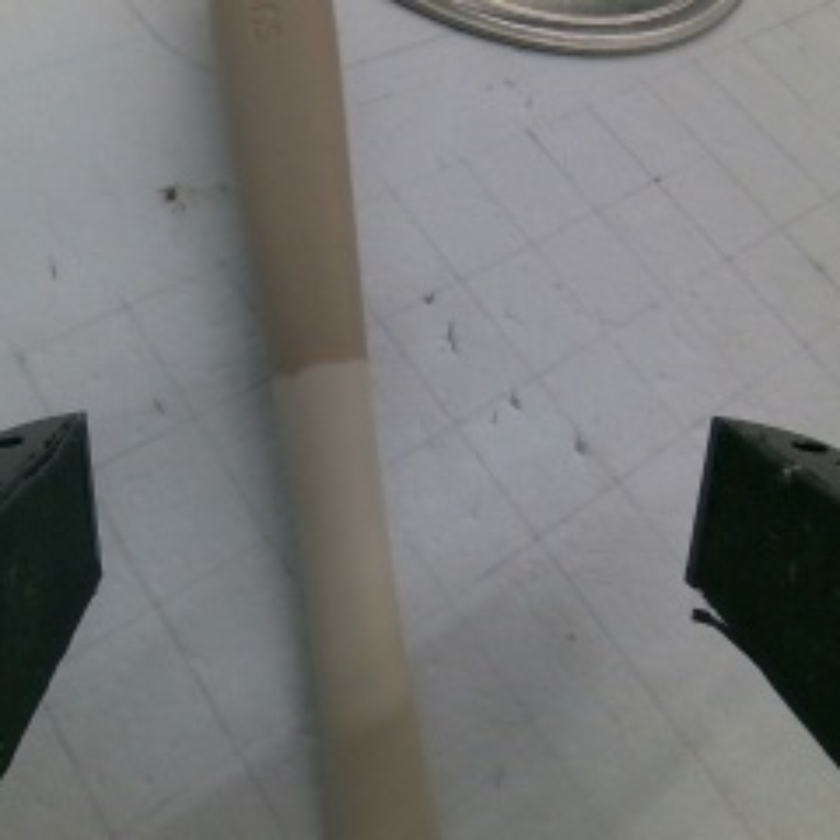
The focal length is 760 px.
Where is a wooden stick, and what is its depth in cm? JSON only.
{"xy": [323, 435], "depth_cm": 13.0}
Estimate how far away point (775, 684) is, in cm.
8.4
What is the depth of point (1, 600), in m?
0.07
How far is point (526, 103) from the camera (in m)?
0.17
